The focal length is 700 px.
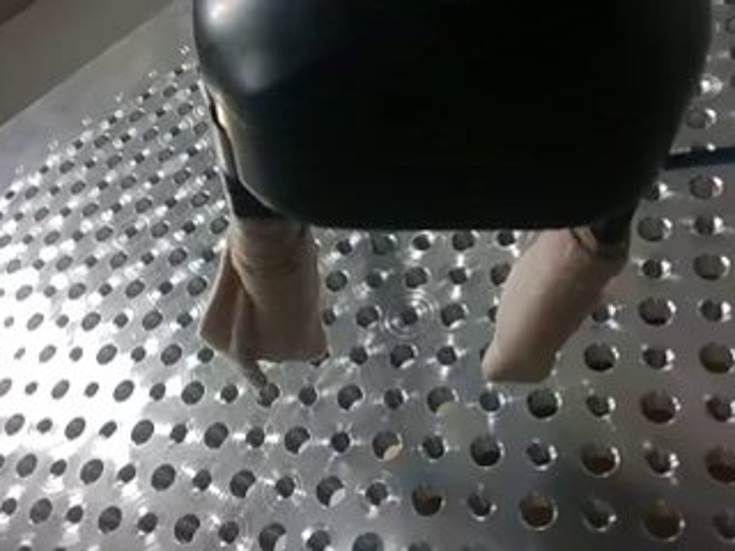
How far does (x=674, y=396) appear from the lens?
17.3 centimetres

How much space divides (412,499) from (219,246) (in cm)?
12.7

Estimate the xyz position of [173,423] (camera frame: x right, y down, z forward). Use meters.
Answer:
(-0.062, 0.048, 0.224)

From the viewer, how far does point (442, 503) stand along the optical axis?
0.18 meters

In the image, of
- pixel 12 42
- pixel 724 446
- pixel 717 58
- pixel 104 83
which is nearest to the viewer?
pixel 724 446

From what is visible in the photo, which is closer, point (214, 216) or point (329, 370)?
point (329, 370)

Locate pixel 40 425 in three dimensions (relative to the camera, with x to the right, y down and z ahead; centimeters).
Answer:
(-11.4, 5.2, 24.3)

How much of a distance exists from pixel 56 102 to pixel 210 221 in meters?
0.16

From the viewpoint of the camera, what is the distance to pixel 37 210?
0.32 meters

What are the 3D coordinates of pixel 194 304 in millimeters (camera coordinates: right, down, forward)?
(-62, 10, 251)

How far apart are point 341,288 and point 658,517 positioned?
118 mm

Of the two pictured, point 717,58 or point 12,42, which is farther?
point 12,42

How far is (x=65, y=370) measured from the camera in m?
0.25

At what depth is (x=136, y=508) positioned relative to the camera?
210 mm

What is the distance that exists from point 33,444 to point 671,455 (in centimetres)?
20.2

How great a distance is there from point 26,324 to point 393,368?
0.16 metres

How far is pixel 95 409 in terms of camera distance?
23.9 centimetres

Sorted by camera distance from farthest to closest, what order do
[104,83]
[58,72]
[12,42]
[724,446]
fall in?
[12,42] > [58,72] > [104,83] > [724,446]

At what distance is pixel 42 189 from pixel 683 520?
296mm

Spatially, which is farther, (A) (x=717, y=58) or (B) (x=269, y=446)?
(A) (x=717, y=58)

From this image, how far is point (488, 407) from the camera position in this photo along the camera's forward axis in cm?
19.1

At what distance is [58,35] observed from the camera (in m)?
2.01

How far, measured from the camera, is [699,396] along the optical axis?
171 mm
